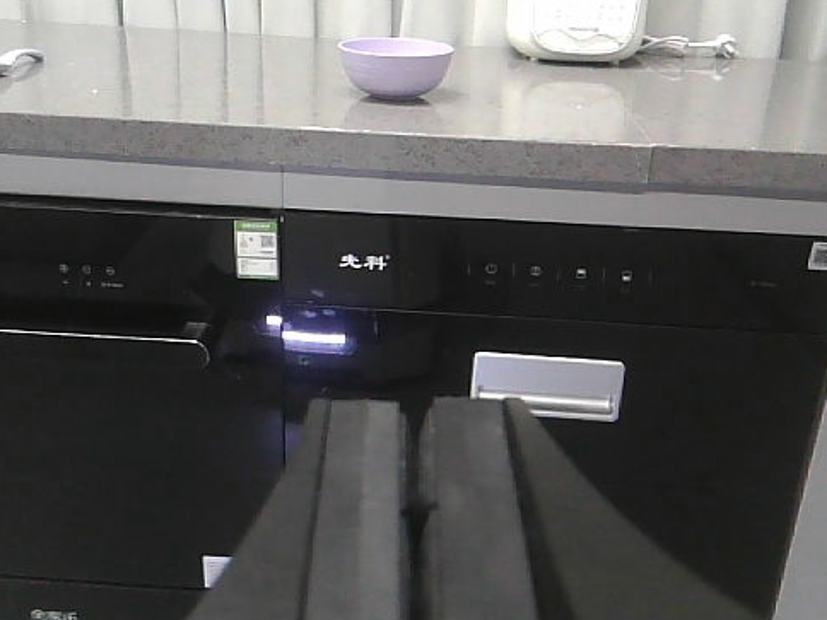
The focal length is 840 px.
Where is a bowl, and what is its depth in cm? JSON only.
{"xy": [395, 67], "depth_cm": 92.0}
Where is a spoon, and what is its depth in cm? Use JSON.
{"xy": [2, 64], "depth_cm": 98.8}
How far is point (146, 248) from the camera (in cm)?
88.7
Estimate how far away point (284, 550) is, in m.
0.08
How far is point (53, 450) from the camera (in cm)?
97.9
